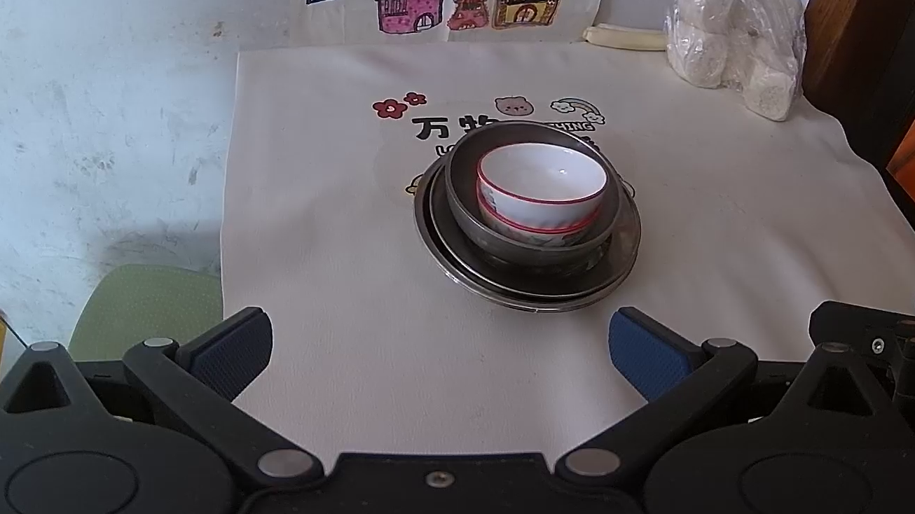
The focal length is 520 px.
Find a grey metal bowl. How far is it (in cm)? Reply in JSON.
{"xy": [463, 160], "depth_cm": 36.6}
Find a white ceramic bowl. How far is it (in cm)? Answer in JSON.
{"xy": [537, 185], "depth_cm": 35.2}
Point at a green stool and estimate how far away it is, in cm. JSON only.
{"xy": [136, 302], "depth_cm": 59.2}
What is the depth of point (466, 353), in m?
0.324
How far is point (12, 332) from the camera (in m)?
0.769
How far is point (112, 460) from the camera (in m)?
0.052
